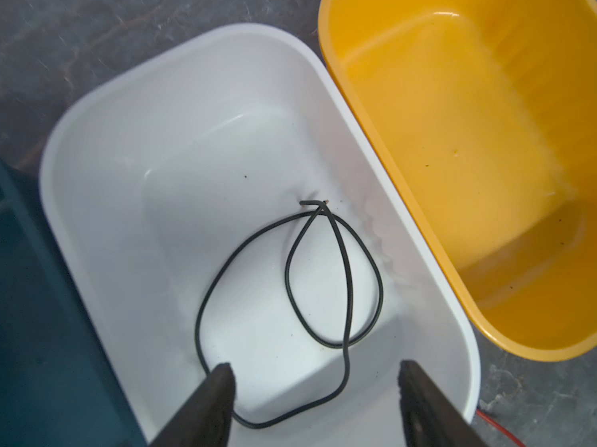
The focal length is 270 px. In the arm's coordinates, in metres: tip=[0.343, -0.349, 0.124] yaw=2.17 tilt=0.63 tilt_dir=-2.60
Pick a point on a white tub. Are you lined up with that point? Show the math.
White tub: at (188, 153)
Spot straight below the gripper: (303, 327)
Error right in the image ≈ -0.087 m
Error up in the image ≈ 0.120 m
Image right, in the arm's axes = (cos(yaw), sin(yaw)) = (cos(2.17), sin(2.17)) = (-0.564, 0.826)
Image up, in the arm's axes = (-sin(yaw), cos(yaw)) = (-0.826, -0.564)
Move = error right × image right + error up × image up = -0.087 × (-0.564, 0.826) + 0.120 × (-0.826, -0.564) = (-0.050, -0.140) m
Target = tip + move = (0.343, -0.349) + (-0.050, -0.140) = (0.293, -0.489) m
Length of the move = √((-0.050)² + (-0.140)²) = 0.149 m
Lined up (within 0.02 m)? 0.149 ≥ 0.02, so no
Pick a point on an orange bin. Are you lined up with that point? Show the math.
Orange bin: at (526, 136)
Spot straight below the gripper: (303, 327)
Error right in the image ≈ 0.181 m
Error up in the image ≈ 0.137 m
Image right, in the arm's axes = (cos(yaw), sin(yaw)) = (cos(2.17), sin(2.17)) = (-0.564, 0.826)
Image up, in the arm's axes = (-sin(yaw), cos(yaw)) = (-0.826, -0.564)
Move = error right × image right + error up × image up = 0.181 × (-0.564, 0.826) + 0.137 × (-0.826, -0.564) = (-0.215, 0.072) m
Target = tip + move = (0.343, -0.349) + (-0.215, 0.072) = (0.128, -0.277) m
Length of the move = √((-0.215)² + 0.072²) = 0.227 m
Lined up (within 0.02 m)? 0.227 ≥ 0.02, so no
